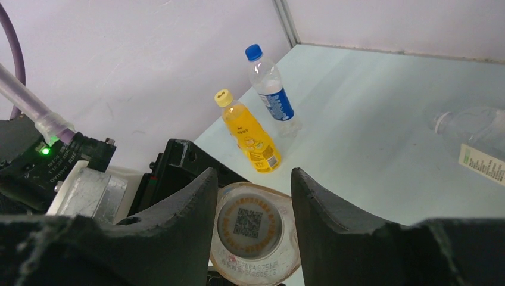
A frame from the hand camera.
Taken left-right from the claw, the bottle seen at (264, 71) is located 1.9 centimeters right.
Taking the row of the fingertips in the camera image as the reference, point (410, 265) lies below it.
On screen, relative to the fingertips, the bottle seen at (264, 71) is higher.
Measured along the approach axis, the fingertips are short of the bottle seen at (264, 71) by 34.3 centimeters.
